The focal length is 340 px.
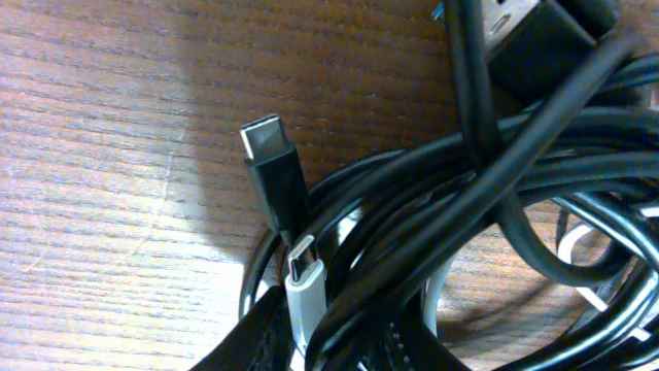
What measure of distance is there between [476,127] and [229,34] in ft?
0.179

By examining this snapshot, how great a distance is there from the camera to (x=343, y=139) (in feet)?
0.263

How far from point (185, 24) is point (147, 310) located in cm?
8.3

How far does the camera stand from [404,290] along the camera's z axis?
7.3cm

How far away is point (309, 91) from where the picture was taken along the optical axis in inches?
2.96

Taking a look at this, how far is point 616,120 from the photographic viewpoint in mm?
72

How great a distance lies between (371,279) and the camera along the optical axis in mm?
74

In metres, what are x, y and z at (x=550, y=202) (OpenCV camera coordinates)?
(0.061, 0.005, 0.093)

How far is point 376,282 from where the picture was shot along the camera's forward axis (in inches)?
2.89

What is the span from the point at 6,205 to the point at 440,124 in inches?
4.35

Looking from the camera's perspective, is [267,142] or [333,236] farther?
[333,236]

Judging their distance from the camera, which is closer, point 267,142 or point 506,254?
point 267,142

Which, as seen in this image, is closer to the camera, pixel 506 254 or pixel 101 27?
pixel 101 27

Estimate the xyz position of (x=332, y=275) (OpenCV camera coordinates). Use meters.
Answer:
(0.000, 0.023, 0.087)

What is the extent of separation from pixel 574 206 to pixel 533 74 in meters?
0.036

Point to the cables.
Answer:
(463, 207)

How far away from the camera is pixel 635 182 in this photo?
8.1 cm

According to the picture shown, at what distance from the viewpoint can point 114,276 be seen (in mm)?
95
